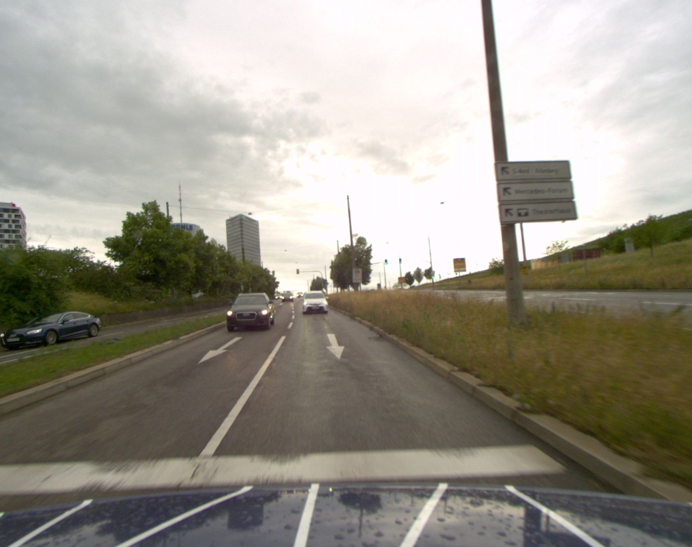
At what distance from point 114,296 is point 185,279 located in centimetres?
982

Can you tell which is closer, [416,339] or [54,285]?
[416,339]

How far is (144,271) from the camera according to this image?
35157 mm

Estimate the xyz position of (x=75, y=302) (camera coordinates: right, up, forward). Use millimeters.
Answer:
(-18065, -1888, 23665)

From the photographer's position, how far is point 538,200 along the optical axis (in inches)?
384

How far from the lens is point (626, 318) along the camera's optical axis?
9300mm

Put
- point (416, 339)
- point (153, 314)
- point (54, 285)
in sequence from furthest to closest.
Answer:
1. point (153, 314)
2. point (54, 285)
3. point (416, 339)

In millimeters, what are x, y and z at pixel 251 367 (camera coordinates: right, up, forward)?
(-2181, -2141, 8363)

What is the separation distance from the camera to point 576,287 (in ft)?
109

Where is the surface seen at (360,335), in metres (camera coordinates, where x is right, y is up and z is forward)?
(0.43, -2.19, 13.29)

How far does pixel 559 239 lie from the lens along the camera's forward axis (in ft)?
172

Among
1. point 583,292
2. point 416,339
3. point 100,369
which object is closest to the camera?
point 100,369

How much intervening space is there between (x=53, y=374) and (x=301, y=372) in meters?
5.06

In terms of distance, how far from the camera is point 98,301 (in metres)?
26.1

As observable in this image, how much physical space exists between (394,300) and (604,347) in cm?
1251

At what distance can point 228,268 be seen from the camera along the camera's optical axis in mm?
55947

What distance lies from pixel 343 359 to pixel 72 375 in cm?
568

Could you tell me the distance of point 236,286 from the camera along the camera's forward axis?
66.0 metres

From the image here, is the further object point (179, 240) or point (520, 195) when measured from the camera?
point (179, 240)

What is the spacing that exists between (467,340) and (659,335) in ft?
10.3

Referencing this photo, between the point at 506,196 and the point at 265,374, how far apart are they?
23.1 feet

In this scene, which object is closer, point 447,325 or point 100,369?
point 100,369

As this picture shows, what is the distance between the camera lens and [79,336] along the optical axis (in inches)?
638
